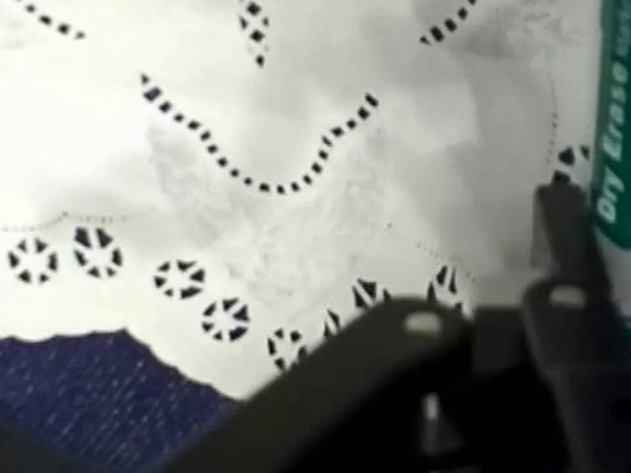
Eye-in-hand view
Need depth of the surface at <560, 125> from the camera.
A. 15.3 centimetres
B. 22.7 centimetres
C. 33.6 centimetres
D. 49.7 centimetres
B
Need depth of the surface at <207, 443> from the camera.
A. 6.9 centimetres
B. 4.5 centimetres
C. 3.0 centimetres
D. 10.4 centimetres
D
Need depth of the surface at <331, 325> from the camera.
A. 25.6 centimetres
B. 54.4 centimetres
A
